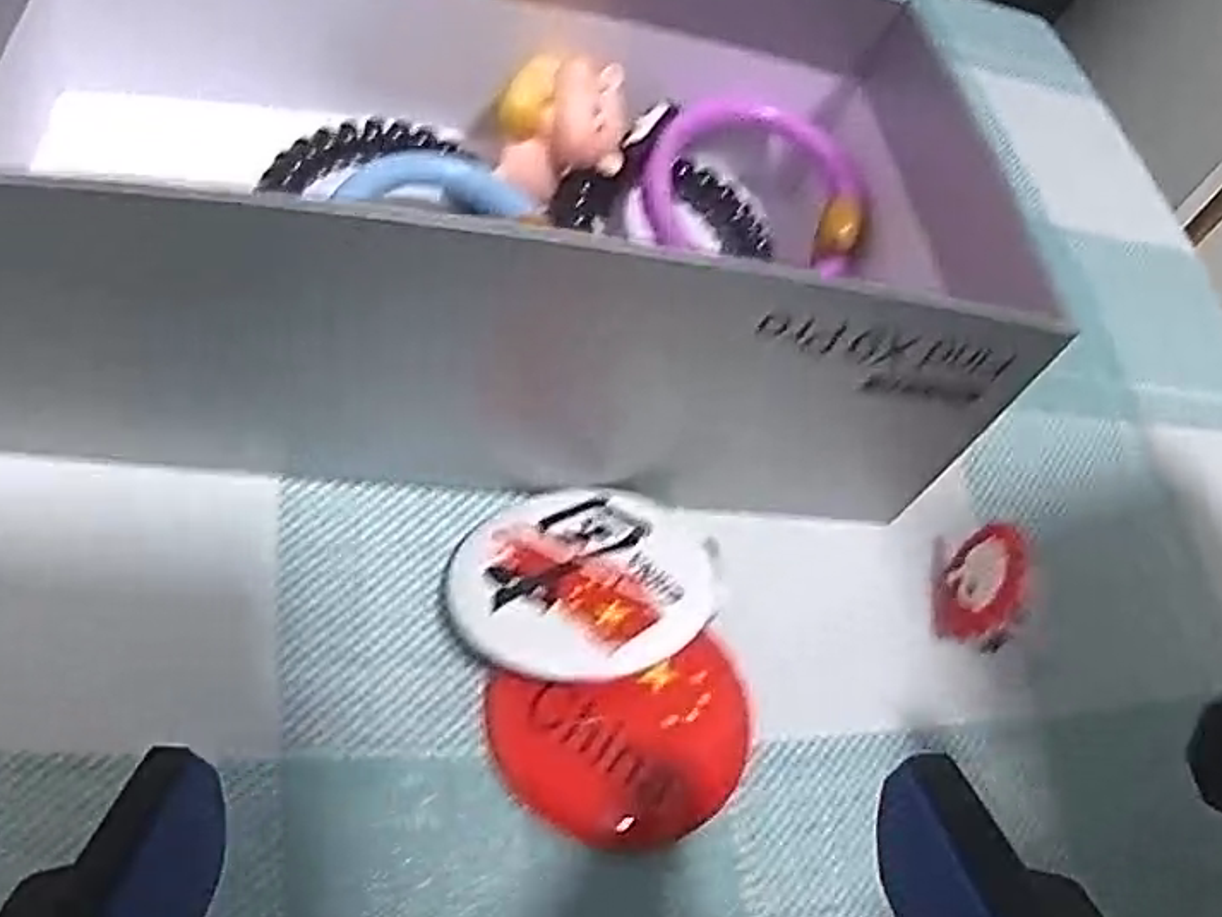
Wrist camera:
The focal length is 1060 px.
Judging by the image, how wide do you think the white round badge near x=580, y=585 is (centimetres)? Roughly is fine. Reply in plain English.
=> 4 cm, roughly.
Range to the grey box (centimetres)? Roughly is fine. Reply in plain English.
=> It's 13 cm away.
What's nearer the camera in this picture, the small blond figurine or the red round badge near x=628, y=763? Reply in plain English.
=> Pretty sure it's the red round badge.
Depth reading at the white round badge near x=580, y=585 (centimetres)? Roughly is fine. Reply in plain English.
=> About 16 cm from the camera.
